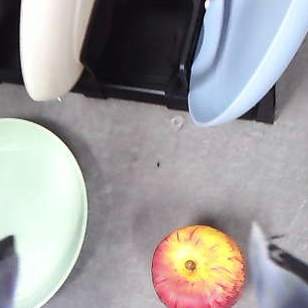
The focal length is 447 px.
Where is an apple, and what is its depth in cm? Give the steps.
Position in the image: (200, 271)
Edge pixels: (151, 271), (246, 271)
Size in pixels = 246 - 151 = 95 px
Real size ≈ 7.0 cm
Depth = focal length × real size / size in pixels = 447 × 7.0 / 95 = 32.9 cm
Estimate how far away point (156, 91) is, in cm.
41.9
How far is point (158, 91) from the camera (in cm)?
41.8
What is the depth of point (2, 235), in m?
0.447
